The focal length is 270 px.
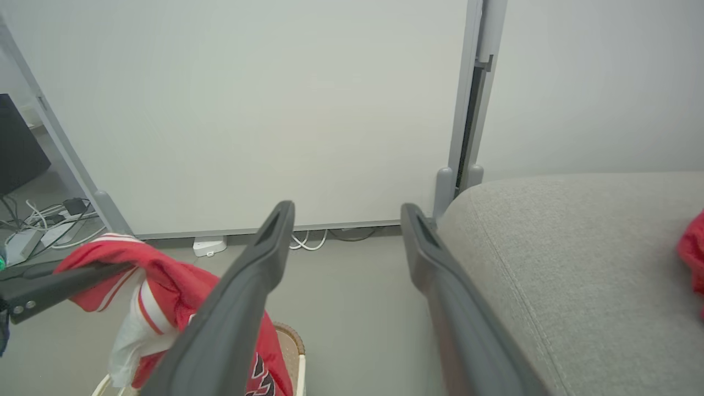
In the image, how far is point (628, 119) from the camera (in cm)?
61.0

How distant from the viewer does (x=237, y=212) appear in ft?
2.490

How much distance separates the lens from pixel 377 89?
0.583 m

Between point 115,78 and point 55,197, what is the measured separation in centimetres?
114.0

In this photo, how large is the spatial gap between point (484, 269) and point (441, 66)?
43.5 cm

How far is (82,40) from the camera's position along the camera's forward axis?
52.4cm

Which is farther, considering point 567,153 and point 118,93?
point 567,153

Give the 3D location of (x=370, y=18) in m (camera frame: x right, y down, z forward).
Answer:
(0.039, -0.343, 0.512)

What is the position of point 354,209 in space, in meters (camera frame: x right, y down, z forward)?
(0.012, 0.038, 0.755)

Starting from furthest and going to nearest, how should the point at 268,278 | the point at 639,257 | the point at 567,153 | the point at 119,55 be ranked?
the point at 567,153 > the point at 119,55 > the point at 639,257 > the point at 268,278

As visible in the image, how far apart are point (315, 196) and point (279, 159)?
0.137 meters

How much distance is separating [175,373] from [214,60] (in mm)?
639

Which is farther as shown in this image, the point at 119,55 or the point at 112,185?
the point at 112,185

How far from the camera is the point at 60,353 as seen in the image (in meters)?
0.572

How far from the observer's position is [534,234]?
307 mm

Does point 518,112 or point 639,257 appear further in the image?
point 518,112

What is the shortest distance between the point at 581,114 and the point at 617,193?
37.4cm

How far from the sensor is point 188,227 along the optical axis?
0.790m

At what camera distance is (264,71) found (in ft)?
1.844

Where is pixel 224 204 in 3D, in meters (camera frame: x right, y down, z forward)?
(-0.350, 0.026, 0.746)

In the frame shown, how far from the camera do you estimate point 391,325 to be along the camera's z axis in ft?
1.950

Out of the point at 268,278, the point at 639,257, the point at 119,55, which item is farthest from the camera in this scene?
the point at 119,55

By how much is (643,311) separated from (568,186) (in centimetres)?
21.6
